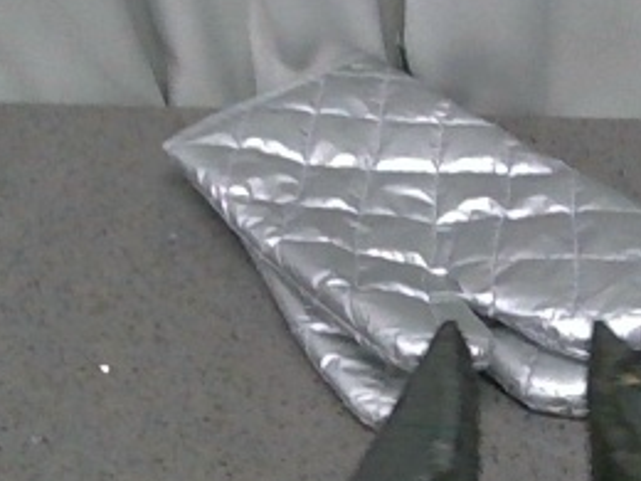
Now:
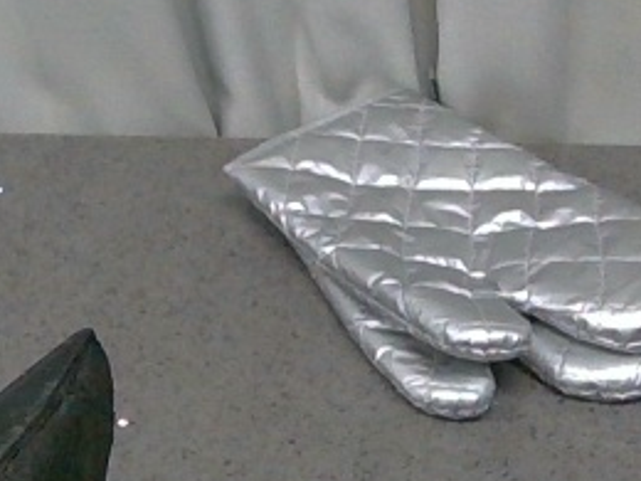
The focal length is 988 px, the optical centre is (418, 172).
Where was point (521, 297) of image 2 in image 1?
[485, 299]
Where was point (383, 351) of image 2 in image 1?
[329, 359]
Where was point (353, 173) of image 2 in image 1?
[306, 152]
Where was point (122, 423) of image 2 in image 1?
[34, 440]
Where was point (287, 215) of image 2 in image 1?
[229, 201]
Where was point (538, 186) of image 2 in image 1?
[511, 168]
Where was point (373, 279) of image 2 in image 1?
[318, 279]
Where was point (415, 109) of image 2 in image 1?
[378, 79]
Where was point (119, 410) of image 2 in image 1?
[35, 426]
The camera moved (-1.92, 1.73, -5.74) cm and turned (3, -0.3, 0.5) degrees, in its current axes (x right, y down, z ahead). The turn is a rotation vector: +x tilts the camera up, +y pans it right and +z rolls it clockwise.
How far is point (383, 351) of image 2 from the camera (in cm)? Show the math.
Same point in image 1: (329, 359)
Lens distortion: small
With the camera's turn undone = (329, 359) rotated by (-3, 0.3, -0.5) degrees = (335, 414)
Disparity in y = 414 - 351 = 63 px
Pixels from centre = 414 - 172 = 242 px
Depth = (focal length * move down - pixels from centre * move ahead) / disparity = (988 * 1.73 - 242 * (-5.74)) / 63 = (1709.24 - (-1389.08)) / 63 = 3098.32 / 63 = 49.2 cm
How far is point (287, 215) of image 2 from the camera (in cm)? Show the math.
Same point in image 1: (229, 201)
Lens distortion: small
With the camera's turn undone = (229, 201) rotated by (-3, 0.3, -0.5) degrees = (234, 254)
Disparity in x = 234 - 287 = -53 px
Pixels from centre = 234 - 418 = -184 px
Depth = (focal length * move right - pixels from centre * move ahead) / disparity = (988 * (-1.92) - (-184) * (-5.74)) / (-53) = (-1896.96 - 1056.16) / (-53) = -2953.12 / (-53) = 55.7 cm
